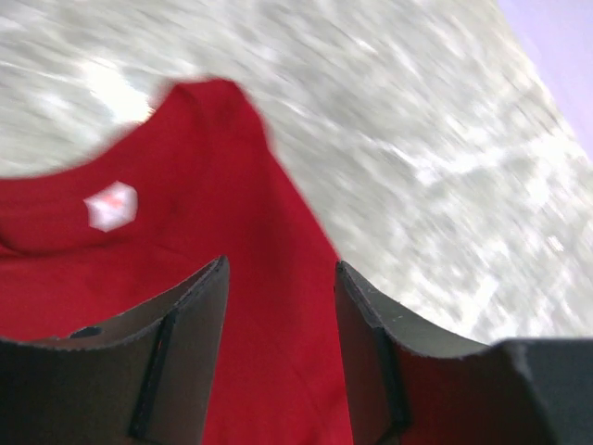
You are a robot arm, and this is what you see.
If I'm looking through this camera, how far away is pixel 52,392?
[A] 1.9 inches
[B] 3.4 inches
[A] 1.9 inches
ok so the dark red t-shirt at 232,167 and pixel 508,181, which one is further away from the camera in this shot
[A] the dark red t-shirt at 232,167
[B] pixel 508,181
[B] pixel 508,181
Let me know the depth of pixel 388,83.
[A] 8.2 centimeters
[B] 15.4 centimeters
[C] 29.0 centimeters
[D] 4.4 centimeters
[C] 29.0 centimeters
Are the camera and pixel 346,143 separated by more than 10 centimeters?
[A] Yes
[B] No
[A] Yes
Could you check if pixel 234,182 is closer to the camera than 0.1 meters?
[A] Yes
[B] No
[B] No
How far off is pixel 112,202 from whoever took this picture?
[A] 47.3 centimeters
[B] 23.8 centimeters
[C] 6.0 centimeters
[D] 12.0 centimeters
[B] 23.8 centimeters
